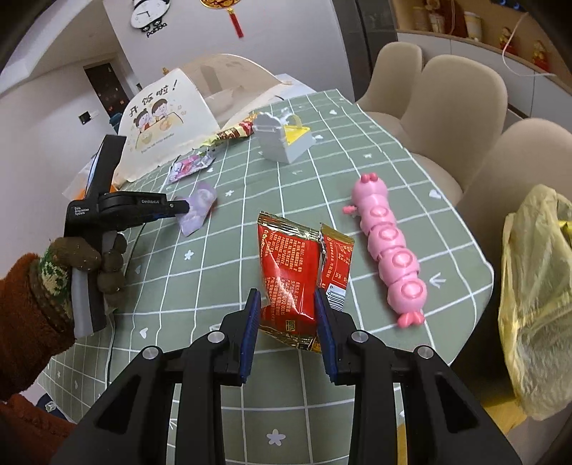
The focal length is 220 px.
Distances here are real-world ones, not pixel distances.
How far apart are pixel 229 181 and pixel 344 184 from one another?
0.568ft

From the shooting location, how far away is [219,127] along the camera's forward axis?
0.475 meters

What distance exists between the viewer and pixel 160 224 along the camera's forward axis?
31.3cm

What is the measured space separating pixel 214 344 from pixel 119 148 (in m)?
0.238

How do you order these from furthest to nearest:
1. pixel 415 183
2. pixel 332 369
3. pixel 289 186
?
pixel 289 186 → pixel 415 183 → pixel 332 369

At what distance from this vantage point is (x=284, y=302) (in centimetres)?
11.9

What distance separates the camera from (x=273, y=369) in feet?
0.488

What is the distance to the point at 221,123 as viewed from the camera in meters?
0.486

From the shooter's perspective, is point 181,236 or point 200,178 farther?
point 200,178

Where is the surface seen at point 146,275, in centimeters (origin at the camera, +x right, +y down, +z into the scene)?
(-18.7, 4.6, 25.1)

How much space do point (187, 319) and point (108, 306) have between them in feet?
0.330

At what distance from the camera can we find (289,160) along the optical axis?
0.303 metres

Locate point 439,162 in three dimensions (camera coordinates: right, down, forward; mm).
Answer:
(611, -315, 689)

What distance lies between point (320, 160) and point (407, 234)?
163 mm

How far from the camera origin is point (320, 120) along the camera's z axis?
381 mm

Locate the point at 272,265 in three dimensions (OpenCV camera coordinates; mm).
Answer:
(-8, 14, 130)

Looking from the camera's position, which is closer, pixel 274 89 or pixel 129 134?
pixel 129 134

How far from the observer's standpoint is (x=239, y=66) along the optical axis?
23.26 inches

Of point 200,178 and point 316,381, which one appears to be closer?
point 316,381

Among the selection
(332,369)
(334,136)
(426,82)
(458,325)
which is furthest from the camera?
(426,82)

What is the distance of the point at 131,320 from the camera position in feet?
0.694

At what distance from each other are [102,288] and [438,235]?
34.2 cm

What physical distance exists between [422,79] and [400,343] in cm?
90.4
